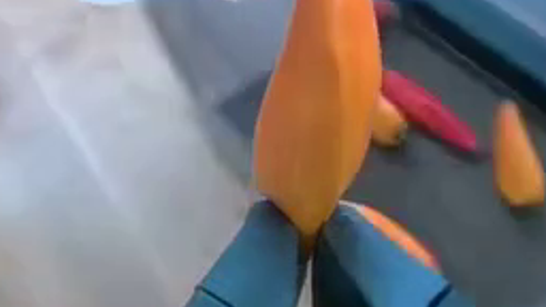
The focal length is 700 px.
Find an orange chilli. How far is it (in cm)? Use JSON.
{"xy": [325, 69], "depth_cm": 9.6}
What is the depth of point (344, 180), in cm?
9.8
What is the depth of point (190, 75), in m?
0.307
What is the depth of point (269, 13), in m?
0.335
